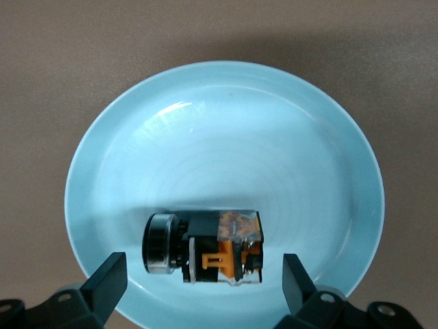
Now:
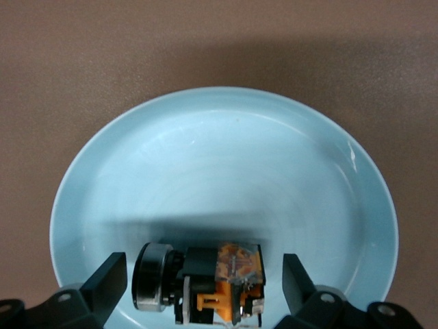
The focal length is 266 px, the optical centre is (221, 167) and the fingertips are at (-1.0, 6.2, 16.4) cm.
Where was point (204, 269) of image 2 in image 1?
[207, 230]
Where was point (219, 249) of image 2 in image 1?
[220, 216]
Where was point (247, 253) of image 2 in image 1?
[246, 219]
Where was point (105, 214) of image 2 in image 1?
[113, 192]
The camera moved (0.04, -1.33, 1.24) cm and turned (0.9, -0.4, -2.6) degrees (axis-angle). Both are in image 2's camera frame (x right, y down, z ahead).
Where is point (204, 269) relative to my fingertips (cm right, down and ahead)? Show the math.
Same point in image 1: (207, 230)
Lens distortion: small
Without the rotation = (207, 230) rotated by (-0.9, 0.4, 2.6) degrees = (206, 234)
Shift in y = 234 − 269 = -35 px
Pixels from centre = 234 − 167 = 67 px
Depth = (focal length × move down − pixels from centre × move ahead) ÷ shift = (266 × (-1.33) − 67 × 1.24) ÷ (-35) = (-353.78 − 83.08) ÷ (-35) = -436.86 ÷ (-35) = 12.5 cm
Right of the camera = (x − centre x) × depth ÷ focal length = (204 − 221) × 12.5 ÷ 266 = -0.8 cm
Down from the camera = (y − centre y) × depth ÷ focal length = (269 − 167) × 12.5 ÷ 266 = 4.8 cm
From the fingertips = (right, down, depth) − fingertips = (-0.8, 4.8, 12.5) − (-1.0, 6.2, 16.4) = (0.2, -1.4, -3.9) cm
Is that point where the fingertips would close? maybe
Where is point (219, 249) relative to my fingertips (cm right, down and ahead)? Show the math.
Same point in image 1: (220, 216)
Lens distortion: small
Without the rotation = (220, 216) rotated by (-0.9, 0.4, 2.6) degrees = (220, 220)
Shift in y = 220 − 249 = -29 px
Pixels from centre = 220 − 167 = 53 px
Depth = (focal length × move down − pixels from centre × move ahead) ÷ shift = (266 × (-1.33) − 53 × 1.24) ÷ (-29) = (-353.78 − 65.72) ÷ (-29) = -419.5 ÷ (-29) = 14.5 cm
Right of the camera = (x − centre x) × depth ÷ focal length = (219 − 221) × 14.5 ÷ 266 = -0.1 cm
Down from the camera = (y − centre y) × depth ÷ focal length = (249 − 167) × 14.5 ÷ 266 = 4.5 cm
From the fingertips = (right, down, depth) − fingertips = (-0.1, 4.5, 14.5) − (-1.0, 6.2, 16.4) = (0.9, -1.7, -1.9) cm
Is that point where the fingertips would close? no
